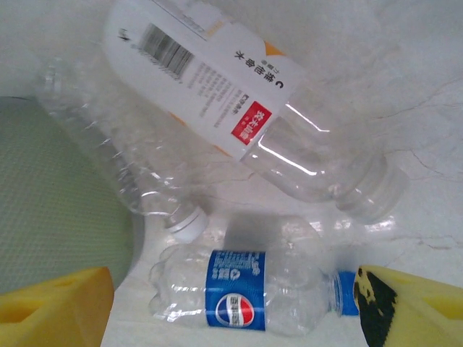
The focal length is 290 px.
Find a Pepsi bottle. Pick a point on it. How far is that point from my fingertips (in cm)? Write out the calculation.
Where the fingertips would meet: at (232, 281), depth: about 9.3 cm
Pepsi bottle: at (235, 285), depth: about 19.7 cm
Ahead = object depth - fingertip depth = 19.7 - 9.3 = 10.4 cm
Right of the fingertips: about 0.4 cm
Down from the fingertips: about 4.2 cm
Straight-line distance = sqrt(ahead^2 + right^2 + down^2) = sqrt(10.4^2 + 0.4^2 + 4.2^2) = 11.2 cm
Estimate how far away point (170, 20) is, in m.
0.14
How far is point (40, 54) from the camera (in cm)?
23.9
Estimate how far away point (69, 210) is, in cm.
19.4
